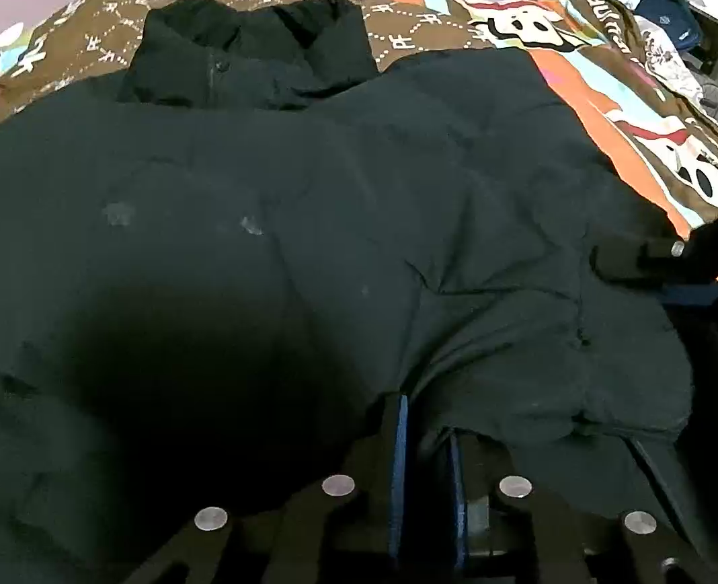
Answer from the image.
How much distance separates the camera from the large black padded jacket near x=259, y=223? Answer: Around 16 cm.
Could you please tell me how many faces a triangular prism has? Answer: Five faces
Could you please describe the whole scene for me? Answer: A dark, padded garment with a stand-up collar is spread out over a colourful cartoon-print fabric. Black gripper jaws with round silvery fasteners and blue edges reach in from the bottom, and the cloth is creased near their tips. Another dark gripper-like part is visible at the right edge.
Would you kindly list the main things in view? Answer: Dark padded jacket, cartoon-print fabric, black gripper parts
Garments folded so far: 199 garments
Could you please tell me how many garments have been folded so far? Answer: 199 garments
